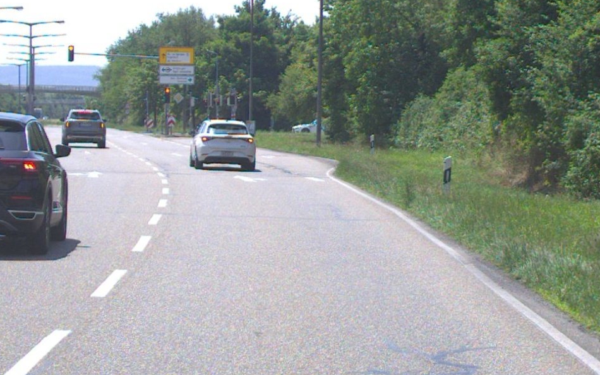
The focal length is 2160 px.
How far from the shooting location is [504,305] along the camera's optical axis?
18.7 meters

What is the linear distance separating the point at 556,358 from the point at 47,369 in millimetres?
3462

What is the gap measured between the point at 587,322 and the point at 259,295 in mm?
3187

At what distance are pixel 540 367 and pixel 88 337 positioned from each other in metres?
3.21

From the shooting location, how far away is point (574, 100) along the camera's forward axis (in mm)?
46305

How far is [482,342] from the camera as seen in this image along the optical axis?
15.6 meters

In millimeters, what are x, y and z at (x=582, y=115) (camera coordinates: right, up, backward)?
(6030, 1537, -46206)

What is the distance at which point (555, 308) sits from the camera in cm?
1867

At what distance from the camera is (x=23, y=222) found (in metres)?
22.4

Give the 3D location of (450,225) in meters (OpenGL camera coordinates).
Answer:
(2.22, -0.55, -31.95)

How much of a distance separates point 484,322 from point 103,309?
3009 mm

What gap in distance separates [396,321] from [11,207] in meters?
6.41

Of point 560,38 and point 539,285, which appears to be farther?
point 560,38

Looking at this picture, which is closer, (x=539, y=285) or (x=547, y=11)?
(x=539, y=285)

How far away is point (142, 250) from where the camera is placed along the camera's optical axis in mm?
24516

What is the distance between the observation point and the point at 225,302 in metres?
18.1

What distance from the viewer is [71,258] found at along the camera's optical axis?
2309 centimetres

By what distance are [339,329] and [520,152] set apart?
47.6 metres

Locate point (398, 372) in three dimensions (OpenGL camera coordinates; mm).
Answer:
(618, -1150, -13581)

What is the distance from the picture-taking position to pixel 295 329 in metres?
16.1
